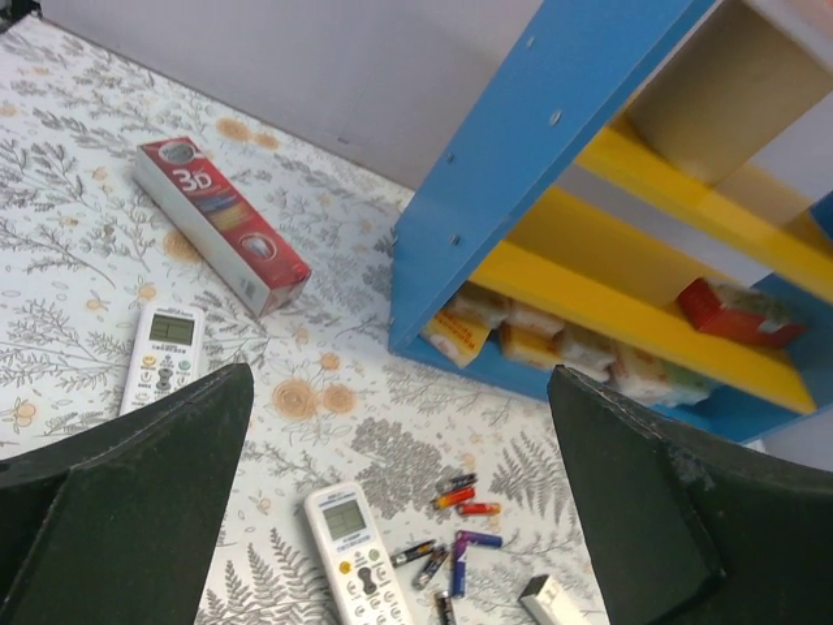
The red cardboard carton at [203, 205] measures 0.06 m across.
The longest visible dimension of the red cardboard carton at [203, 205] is 0.20 m.
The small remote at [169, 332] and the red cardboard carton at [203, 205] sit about 0.13 m from each other.
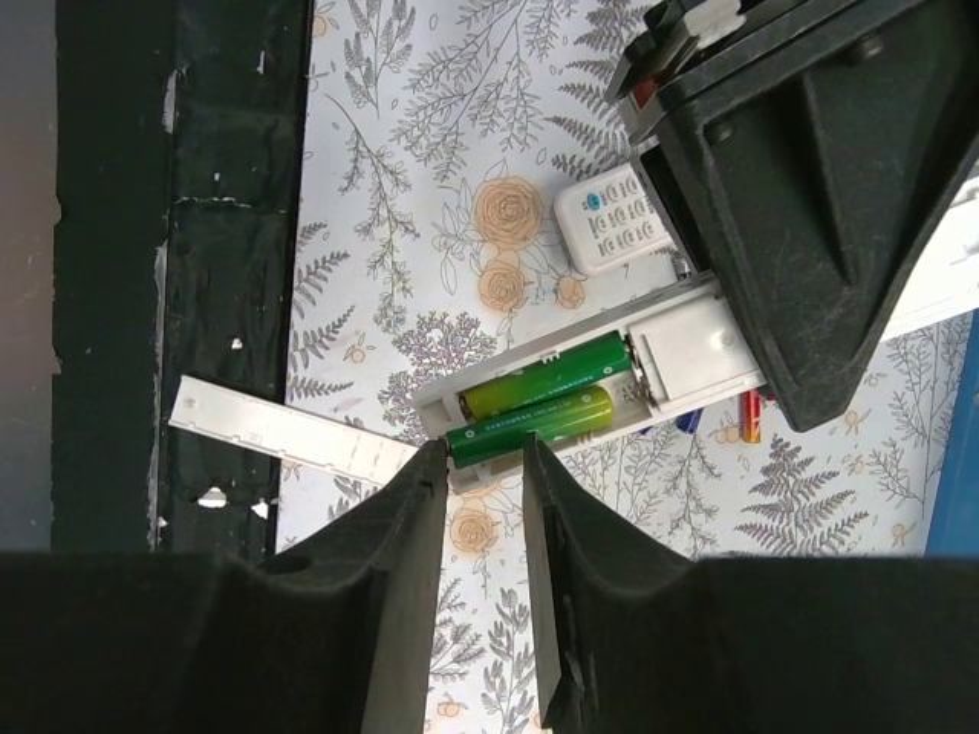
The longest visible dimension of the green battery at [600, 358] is 0.04 m.
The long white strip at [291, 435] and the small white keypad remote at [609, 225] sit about 0.21 m from each other.
